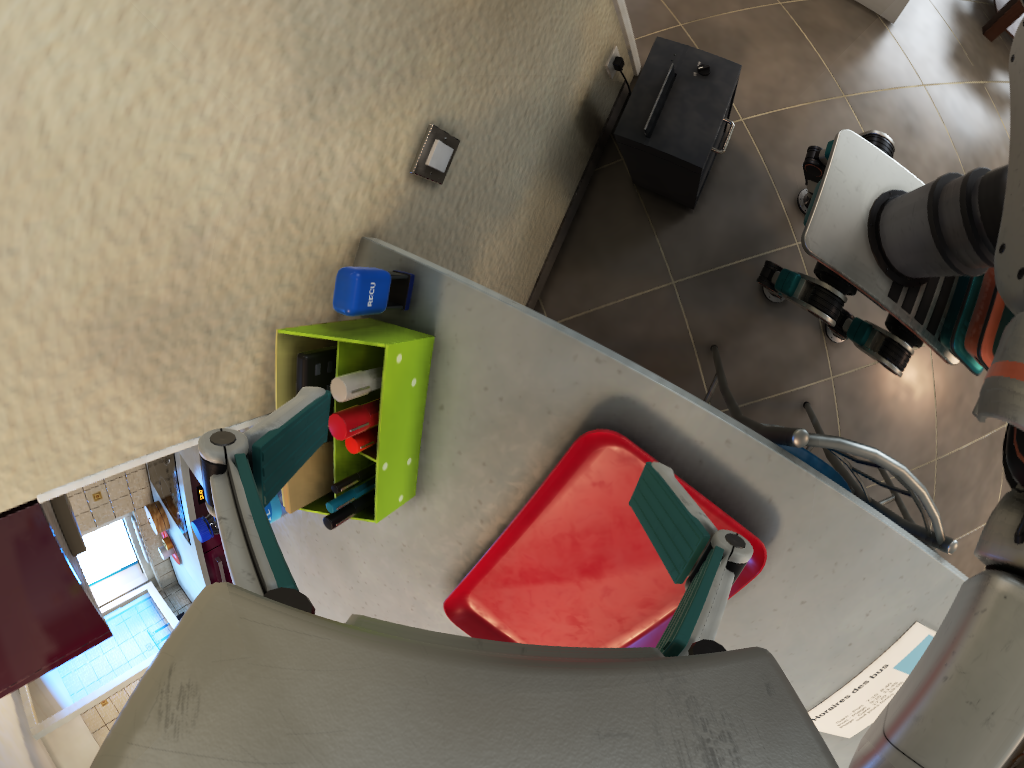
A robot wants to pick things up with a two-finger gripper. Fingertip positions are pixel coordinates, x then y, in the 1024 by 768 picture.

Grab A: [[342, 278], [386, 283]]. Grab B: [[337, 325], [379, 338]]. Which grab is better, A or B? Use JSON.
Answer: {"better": "A", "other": "misses"}

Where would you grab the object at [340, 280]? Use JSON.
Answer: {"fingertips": [[360, 319], [364, 262]]}

